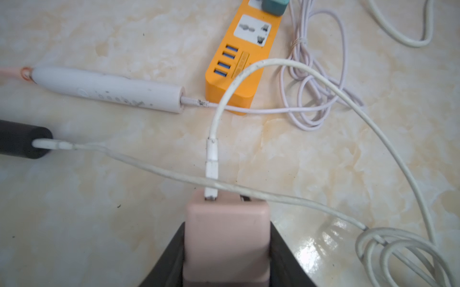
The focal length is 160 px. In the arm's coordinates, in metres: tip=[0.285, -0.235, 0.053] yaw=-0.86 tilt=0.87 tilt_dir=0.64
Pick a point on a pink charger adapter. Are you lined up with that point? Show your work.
Pink charger adapter: pixel (226, 236)
Where the gripper would land if it went straight down: (228, 231)
Error right in the image ~ -0.004 m
Error up in the image ~ 0.002 m
Image right, in the arm's axes = (cos(yaw), sin(yaw)) = (cos(-0.86), sin(-0.86)) = (0.652, -0.758)
Image up, in the arm's axes = (-sin(yaw), cos(yaw)) = (0.758, 0.652)
Move = error right * image right + error up * image up = -0.004 * (0.652, -0.758) + 0.002 * (0.758, 0.652) = (-0.001, 0.004) m
New position = tip + move = (0.285, -0.235) + (-0.001, 0.004) = (0.284, -0.231) m
Length of the move = sqrt((-0.001)**2 + 0.004**2) = 0.004 m
Lined up (within 0.02 m)? 0.004 < 0.02, so yes
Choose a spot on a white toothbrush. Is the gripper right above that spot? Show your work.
White toothbrush: pixel (106, 89)
Where the gripper would land if it went straight down: (228, 231)
Error right in the image ~ -0.105 m
Error up in the image ~ 0.102 m
Image right, in the arm's axes = (cos(yaw), sin(yaw)) = (cos(-0.86), sin(-0.86)) = (0.652, -0.758)
Image up, in the arm's axes = (-sin(yaw), cos(yaw)) = (0.758, 0.652)
Move = error right * image right + error up * image up = -0.105 * (0.652, -0.758) + 0.102 * (0.758, 0.652) = (0.009, 0.146) m
New position = tip + move = (0.285, -0.235) + (0.009, 0.146) = (0.294, -0.089) m
Length of the move = sqrt(0.009**2 + 0.146**2) = 0.146 m
Lined up (within 0.02 m)? 0.146 >= 0.02, so no
